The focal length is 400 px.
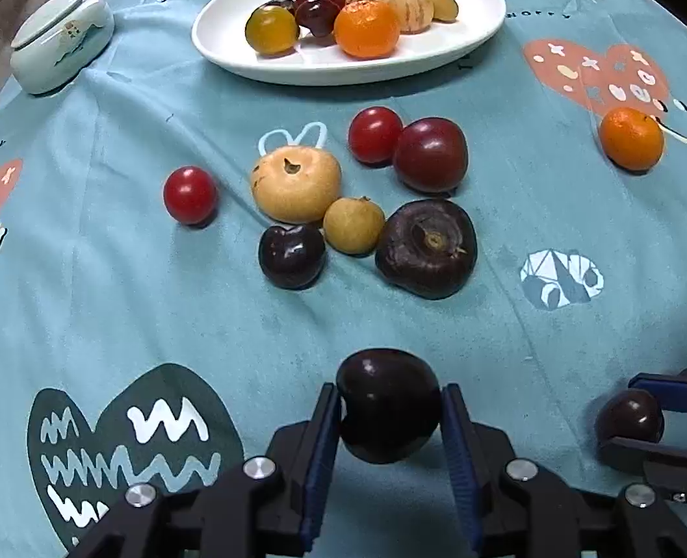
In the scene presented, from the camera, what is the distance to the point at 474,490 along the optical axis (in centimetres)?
7.0

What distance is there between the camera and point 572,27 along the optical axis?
272 millimetres

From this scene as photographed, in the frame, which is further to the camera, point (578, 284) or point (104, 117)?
point (104, 117)

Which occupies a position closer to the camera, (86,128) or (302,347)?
(302,347)

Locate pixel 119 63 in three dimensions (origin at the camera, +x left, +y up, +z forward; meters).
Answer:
(0.232, 0.216, 0.314)

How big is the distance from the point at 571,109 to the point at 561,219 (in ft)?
0.325

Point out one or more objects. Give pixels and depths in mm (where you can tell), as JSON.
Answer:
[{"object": "tan fruit", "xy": [295, 183], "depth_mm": 185}, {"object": "large dark fruit", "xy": [427, 248], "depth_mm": 169}, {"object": "white oval plate", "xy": [453, 45], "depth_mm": 211}, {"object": "lidded ceramic jar", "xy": [61, 35]}, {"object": "dark red plum", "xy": [430, 154], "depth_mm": 181}, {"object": "tangerine", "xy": [631, 137], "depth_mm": 183}]

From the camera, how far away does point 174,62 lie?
0.295 meters

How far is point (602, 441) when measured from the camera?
0.391ft

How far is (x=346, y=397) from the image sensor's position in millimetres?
112

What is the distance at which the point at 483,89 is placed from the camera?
0.238 meters

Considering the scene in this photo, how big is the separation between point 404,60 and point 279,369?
181mm

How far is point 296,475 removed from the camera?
7.7cm

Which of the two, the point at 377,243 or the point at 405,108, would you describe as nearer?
the point at 377,243

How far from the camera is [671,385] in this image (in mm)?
113

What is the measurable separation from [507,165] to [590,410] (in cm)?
14.0

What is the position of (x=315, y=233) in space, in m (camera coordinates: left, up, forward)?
(0.013, 0.021, 0.181)

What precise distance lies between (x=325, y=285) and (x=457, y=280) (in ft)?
0.200
